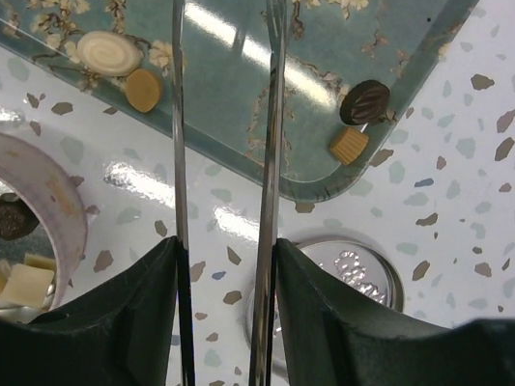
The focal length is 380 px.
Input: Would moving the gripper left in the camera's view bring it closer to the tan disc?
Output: Yes.
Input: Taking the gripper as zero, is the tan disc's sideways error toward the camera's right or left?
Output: Left.
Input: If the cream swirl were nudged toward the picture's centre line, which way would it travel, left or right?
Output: Right.
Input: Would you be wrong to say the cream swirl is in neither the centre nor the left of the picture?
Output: Yes.
